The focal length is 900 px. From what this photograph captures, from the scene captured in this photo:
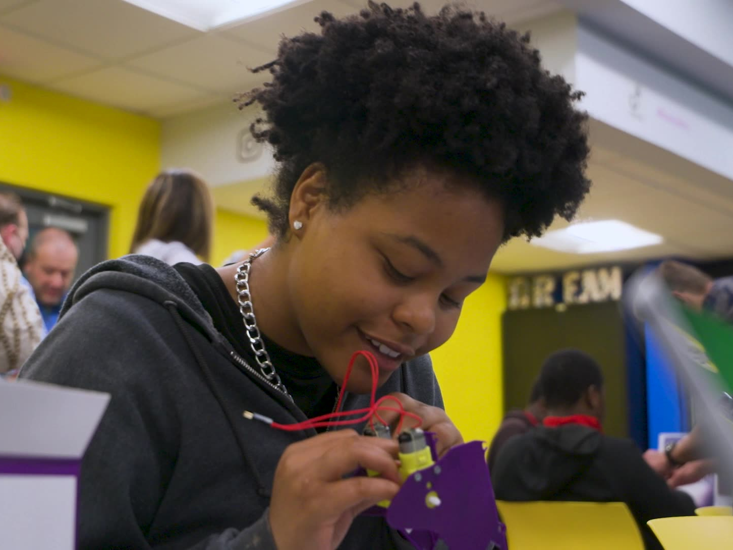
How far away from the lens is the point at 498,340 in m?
8.44

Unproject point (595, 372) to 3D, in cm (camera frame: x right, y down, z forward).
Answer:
(91, 38, 356)

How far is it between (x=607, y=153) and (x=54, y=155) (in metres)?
3.03

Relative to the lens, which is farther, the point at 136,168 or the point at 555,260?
the point at 555,260

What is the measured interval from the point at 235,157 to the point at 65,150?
936 mm

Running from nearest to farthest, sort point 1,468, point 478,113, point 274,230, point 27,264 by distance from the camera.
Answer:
point 1,468 → point 478,113 → point 274,230 → point 27,264

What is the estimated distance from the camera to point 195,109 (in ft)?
17.7

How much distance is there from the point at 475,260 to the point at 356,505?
0.34 metres

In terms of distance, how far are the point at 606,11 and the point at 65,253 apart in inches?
104

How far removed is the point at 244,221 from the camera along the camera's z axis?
604 centimetres

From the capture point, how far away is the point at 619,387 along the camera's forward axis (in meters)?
7.77

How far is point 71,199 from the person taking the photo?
5.07m

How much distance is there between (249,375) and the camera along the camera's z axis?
1028 millimetres

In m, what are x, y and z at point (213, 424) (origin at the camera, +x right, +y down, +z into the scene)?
(-0.17, 0.16, 0.98)

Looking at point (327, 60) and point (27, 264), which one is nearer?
point (327, 60)

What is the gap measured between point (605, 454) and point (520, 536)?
1768mm

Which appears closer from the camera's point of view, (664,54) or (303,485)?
(303,485)

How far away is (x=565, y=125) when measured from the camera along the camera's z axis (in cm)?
108

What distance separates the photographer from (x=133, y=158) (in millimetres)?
5427

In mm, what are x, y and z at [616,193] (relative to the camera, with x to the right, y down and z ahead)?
(1579, -517, 5670)

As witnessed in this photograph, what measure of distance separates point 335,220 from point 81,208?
14.5 ft

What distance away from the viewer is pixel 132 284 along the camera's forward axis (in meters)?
1.01

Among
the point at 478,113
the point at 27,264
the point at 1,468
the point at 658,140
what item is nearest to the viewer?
the point at 1,468
